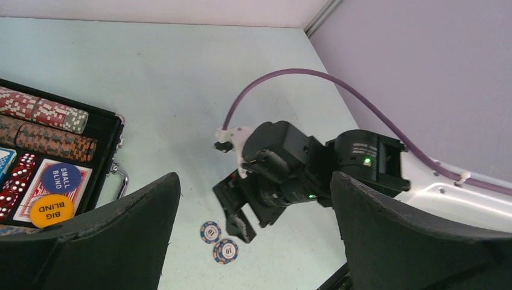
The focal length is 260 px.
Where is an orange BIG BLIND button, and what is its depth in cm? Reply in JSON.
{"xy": [52, 208], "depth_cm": 36.2}
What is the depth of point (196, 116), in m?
0.575
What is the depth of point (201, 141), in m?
0.556
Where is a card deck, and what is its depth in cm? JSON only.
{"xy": [36, 191], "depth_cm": 36.3}
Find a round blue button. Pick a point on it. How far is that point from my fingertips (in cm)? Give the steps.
Where the fingertips would meet: pixel (254, 176), depth ≈ 14.9 cm
Round blue button: pixel (61, 178), depth ≈ 38.1 cm
Ahead = object depth - fingertip depth = 38.1 - 14.9 = 23.2 cm
Right of the fingertips ≈ -28.9 cm
Down from the fingertips ≈ 3.1 cm
Straight-line distance = √(ahead² + right² + down²) = √(23.2² + (-28.9)² + 3.1²) = 37.2 cm
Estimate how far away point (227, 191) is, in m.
0.373
